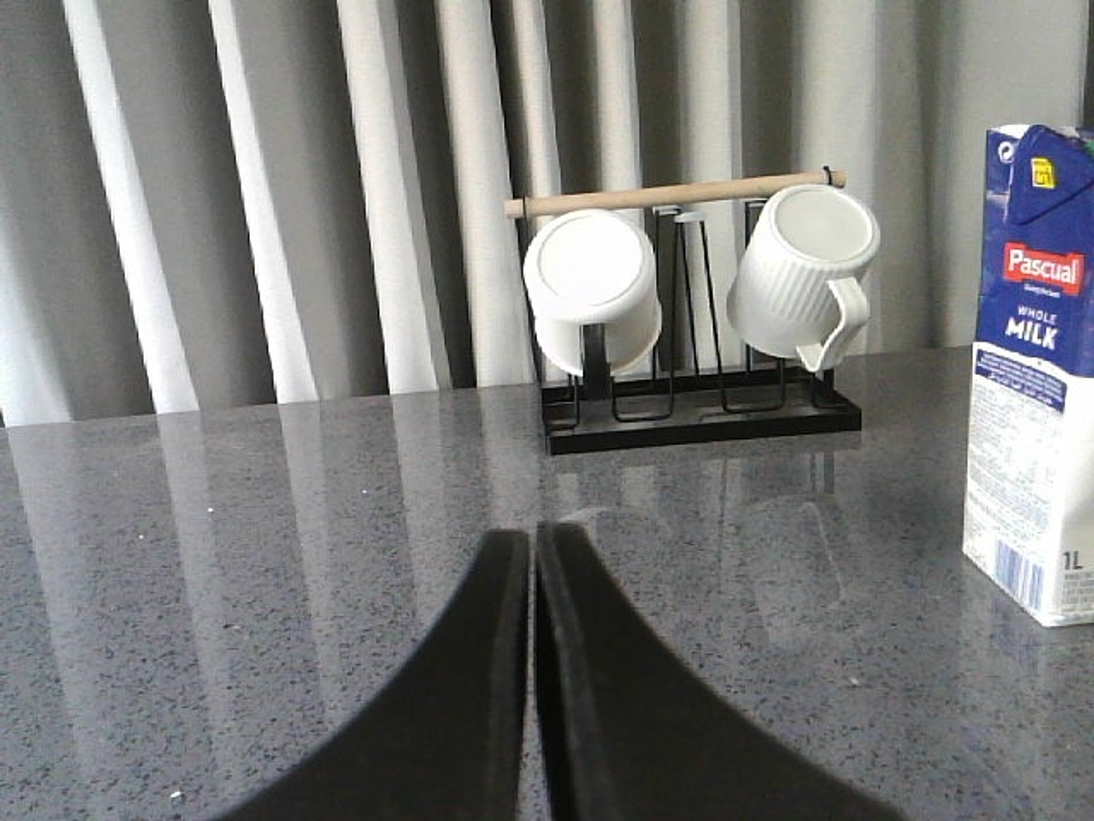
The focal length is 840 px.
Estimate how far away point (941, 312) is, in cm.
79.6
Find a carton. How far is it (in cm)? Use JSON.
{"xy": [1031, 411], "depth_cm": 34.8}
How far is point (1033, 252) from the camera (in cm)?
34.0
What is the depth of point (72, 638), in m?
0.41
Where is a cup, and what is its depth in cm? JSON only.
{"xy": [795, 303], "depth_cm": 54.5}
